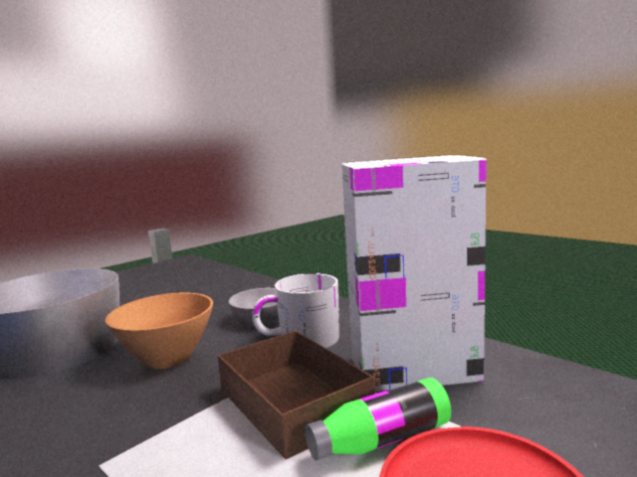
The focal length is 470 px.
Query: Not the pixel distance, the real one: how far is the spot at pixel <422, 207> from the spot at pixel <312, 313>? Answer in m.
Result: 0.223 m
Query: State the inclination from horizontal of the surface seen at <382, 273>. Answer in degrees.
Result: 90 degrees
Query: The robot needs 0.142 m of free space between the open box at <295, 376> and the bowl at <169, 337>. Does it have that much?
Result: No
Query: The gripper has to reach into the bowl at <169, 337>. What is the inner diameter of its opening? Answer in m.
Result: 0.130 m
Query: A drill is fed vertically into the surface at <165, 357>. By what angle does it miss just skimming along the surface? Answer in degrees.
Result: 32 degrees
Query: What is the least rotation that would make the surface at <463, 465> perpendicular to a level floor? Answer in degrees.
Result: 90 degrees
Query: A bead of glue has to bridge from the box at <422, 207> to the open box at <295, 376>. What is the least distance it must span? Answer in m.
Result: 0.018 m
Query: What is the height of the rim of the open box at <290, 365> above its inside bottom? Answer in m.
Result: 0.042 m
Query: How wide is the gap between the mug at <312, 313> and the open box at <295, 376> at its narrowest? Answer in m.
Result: 0.033 m
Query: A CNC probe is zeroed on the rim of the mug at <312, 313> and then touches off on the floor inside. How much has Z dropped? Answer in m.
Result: 0.078 m
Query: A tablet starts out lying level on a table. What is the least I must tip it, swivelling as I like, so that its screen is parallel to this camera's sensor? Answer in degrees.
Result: 78 degrees
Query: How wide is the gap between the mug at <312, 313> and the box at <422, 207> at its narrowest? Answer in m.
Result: 0.048 m
